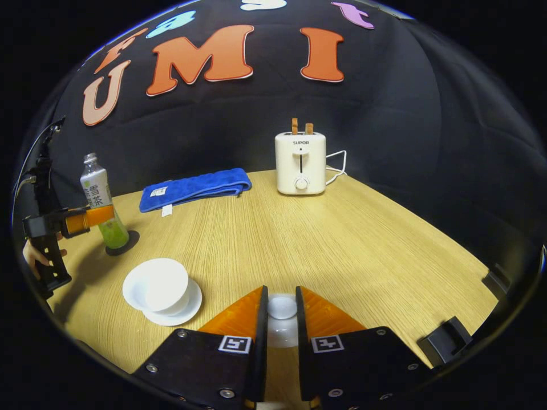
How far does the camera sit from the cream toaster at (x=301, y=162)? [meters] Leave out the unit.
0.443
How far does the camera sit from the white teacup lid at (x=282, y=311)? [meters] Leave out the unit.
0.113
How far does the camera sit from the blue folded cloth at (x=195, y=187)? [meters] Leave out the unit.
0.515
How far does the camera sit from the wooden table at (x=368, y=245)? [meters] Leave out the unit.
0.269
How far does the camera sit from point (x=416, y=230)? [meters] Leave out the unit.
0.287
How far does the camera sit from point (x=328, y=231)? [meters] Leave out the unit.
0.323
